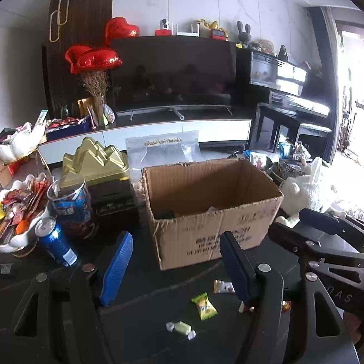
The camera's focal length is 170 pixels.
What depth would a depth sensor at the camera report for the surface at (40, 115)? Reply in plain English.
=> 350mm or so.
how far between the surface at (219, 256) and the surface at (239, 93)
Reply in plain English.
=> My estimate is 1727mm.
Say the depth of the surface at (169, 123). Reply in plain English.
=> Around 1297mm.
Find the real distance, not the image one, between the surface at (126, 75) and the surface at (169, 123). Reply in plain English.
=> Around 605mm, point to point.
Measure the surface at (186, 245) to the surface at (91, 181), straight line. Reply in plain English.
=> ~296mm
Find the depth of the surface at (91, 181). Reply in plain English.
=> Depth: 399mm.
